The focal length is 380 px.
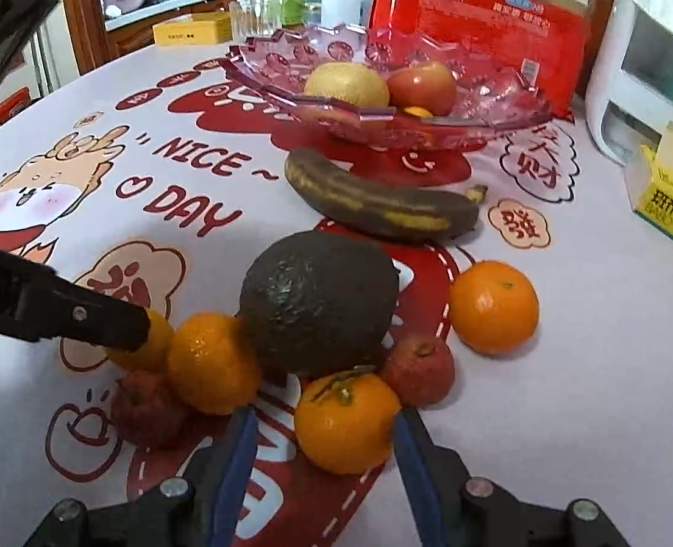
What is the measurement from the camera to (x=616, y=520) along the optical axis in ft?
0.365

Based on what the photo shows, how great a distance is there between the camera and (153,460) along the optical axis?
0.419 feet

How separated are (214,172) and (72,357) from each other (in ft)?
0.540

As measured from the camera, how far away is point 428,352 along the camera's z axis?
0.141 m

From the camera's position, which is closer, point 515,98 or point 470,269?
point 470,269

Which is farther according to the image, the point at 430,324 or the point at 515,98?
the point at 515,98

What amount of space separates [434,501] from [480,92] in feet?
1.209

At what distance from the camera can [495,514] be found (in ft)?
0.201

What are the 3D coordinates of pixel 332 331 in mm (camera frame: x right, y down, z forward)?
(-1, 19, 123)

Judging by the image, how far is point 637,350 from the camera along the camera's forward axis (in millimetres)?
177

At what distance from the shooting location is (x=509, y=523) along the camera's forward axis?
0.058m

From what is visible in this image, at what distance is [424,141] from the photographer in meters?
0.226

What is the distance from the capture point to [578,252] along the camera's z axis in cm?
23.1

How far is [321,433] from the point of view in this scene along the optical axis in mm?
117

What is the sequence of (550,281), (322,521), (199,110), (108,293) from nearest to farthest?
(322,521) → (108,293) → (550,281) → (199,110)

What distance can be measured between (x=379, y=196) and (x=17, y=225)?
0.287m

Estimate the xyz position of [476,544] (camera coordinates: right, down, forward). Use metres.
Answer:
(0.030, 0.054, 0.057)

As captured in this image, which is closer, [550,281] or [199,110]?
[550,281]

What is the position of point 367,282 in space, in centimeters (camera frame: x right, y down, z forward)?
(1.1, 0.3, 13.0)

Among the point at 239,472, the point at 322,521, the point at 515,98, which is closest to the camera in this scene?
the point at 239,472

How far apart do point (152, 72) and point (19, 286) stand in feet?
1.749

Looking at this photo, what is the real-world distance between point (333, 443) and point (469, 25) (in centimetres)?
47.8

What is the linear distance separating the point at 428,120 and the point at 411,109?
102 mm
